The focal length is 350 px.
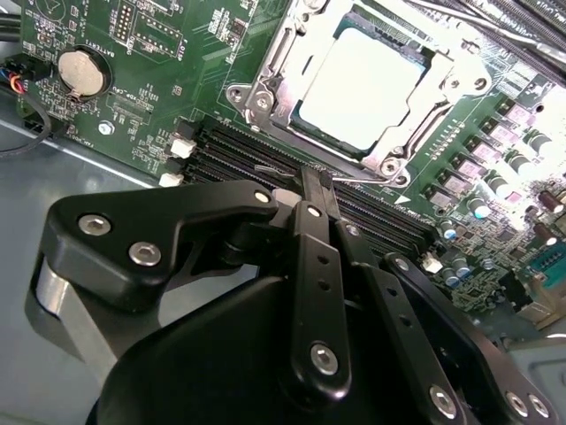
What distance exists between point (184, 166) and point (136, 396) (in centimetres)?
13.0

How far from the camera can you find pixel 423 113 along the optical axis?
6.18 inches

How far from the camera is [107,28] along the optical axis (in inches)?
5.91

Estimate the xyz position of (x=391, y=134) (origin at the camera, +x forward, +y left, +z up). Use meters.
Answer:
(0.163, -0.051, 0.036)

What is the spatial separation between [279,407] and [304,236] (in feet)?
0.15

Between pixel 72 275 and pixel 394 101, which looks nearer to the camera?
pixel 72 275

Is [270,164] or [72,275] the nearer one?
[72,275]

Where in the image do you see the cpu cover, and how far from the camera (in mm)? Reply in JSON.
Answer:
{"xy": [402, 146], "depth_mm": 167}

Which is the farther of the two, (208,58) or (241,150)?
(241,150)

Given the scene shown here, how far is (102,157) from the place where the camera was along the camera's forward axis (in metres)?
0.18

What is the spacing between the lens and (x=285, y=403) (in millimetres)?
60

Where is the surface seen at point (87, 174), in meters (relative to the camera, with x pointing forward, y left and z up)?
(0.173, 0.097, 0.018)

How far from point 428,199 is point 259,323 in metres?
0.14

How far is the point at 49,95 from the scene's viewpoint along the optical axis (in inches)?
6.65

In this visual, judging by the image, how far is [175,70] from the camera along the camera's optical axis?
0.520ft

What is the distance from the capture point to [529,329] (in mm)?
203

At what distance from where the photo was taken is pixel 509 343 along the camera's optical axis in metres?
0.19

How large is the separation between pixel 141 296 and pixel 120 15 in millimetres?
133
